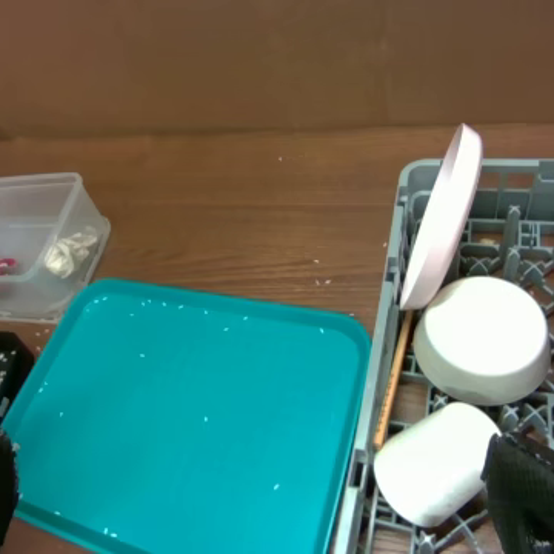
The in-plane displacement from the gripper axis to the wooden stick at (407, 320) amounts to 15.3cm right and 17.8cm down.
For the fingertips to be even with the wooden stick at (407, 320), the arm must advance 36.3cm.
